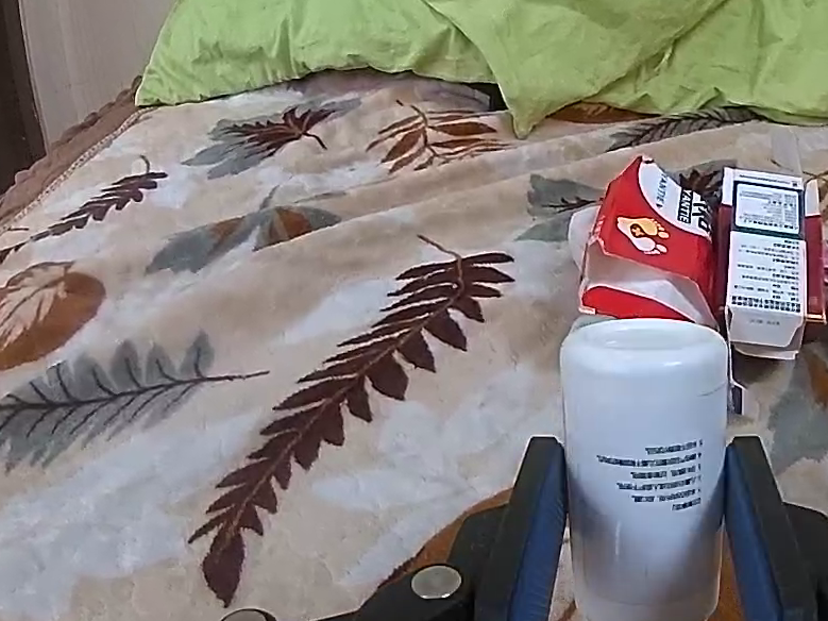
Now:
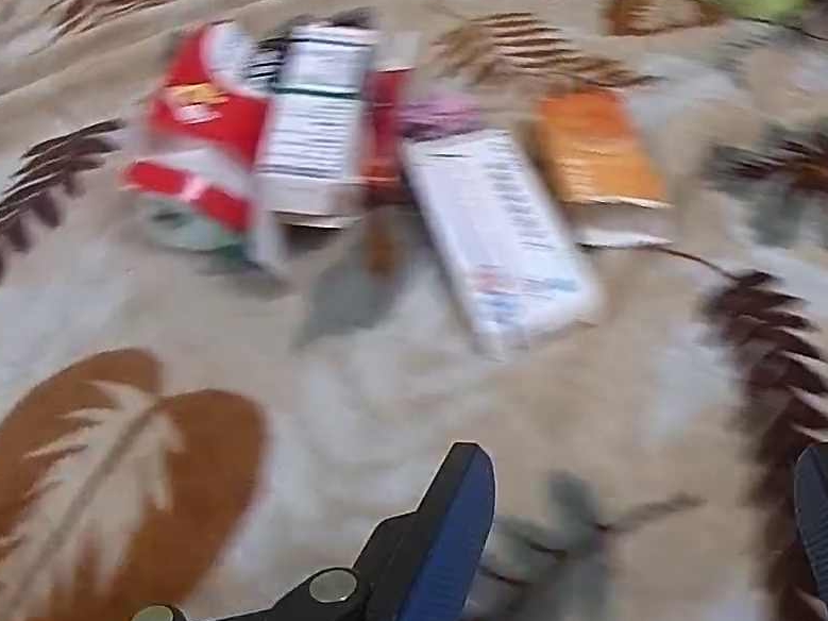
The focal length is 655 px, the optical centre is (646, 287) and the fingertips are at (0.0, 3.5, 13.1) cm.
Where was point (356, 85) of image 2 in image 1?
[797, 227]
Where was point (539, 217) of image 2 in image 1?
out of view
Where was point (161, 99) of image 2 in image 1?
[608, 230]
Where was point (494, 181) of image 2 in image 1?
out of view
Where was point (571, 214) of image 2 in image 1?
out of view
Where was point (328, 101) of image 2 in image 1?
[781, 240]
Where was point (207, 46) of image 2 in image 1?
[643, 183]
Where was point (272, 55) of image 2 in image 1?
[697, 197]
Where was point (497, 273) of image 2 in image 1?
out of view
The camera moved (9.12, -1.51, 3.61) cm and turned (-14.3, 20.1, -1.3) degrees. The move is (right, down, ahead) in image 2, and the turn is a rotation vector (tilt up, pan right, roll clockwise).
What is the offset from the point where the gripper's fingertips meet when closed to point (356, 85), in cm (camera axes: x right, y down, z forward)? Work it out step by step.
Same point in image 1: (797, 227)
Lens distortion: too large to triangulate
Depth ≈ 24.7 cm
Right of the camera ≈ -12.2 cm
Down from the camera ≈ -8.5 cm
From the fingertips = (right, down, depth) − fingertips = (-12.2, -8.5, 24.7) − (0.0, 3.5, 13.1) = (-12.2, -12.0, 11.6) cm
Would closing now pinch that exact spot? no
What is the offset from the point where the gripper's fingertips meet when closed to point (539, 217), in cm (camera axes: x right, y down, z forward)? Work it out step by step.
Same point in image 1: out of view, so can't triangulate
Depth ≈ 28.0 cm
Right of the camera = (x − centre x) × depth ÷ focal length = (539 − 646) × 28.0 ÷ 655 = -4.6 cm
Down from the camera = (y − centre y) × depth ÷ focal length = (217 − 287) × 28.0 ÷ 655 = -3.0 cm
From the fingertips = (right, down, depth) − fingertips = (-4.6, -3.0, 28.0) − (0.0, 3.5, 13.1) = (-4.6, -6.5, 14.9) cm
Would closing now pinch that exact spot? no
